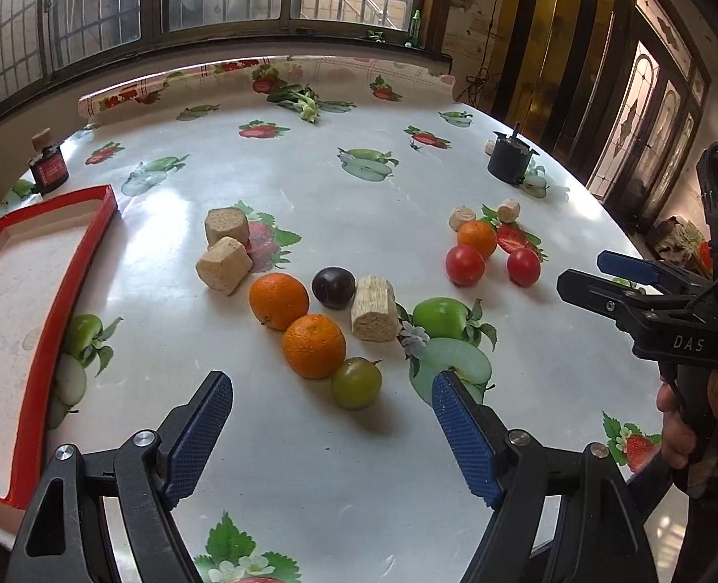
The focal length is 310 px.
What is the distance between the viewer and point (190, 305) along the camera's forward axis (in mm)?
188

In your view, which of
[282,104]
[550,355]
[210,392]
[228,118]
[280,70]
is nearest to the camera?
[210,392]

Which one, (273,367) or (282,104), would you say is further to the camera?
(282,104)

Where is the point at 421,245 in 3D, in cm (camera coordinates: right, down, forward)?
(5.5, -4.0, 26.6)

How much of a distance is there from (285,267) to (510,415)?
189 mm

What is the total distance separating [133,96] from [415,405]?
2.204 ft

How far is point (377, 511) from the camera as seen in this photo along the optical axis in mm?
127

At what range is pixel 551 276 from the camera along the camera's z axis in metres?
0.274

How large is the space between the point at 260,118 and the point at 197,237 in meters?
0.316

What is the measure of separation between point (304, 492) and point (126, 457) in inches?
3.90

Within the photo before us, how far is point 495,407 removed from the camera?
0.574 feet

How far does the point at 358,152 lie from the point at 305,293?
26.9cm

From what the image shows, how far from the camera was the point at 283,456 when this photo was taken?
13.9 centimetres

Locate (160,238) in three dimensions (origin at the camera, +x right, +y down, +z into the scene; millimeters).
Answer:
(-170, -46, 225)

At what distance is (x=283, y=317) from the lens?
0.560 ft

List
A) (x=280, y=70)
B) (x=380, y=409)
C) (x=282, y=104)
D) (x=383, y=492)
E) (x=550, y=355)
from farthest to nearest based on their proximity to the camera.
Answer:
(x=280, y=70) > (x=282, y=104) > (x=550, y=355) > (x=380, y=409) > (x=383, y=492)

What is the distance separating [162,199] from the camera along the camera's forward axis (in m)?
0.261

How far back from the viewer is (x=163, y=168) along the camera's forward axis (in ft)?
0.995

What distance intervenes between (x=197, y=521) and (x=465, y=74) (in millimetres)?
1749

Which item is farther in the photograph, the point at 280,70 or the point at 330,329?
the point at 280,70

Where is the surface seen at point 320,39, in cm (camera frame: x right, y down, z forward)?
(-13.3, -107.7, 99.3)

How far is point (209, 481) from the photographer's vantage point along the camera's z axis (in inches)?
4.76
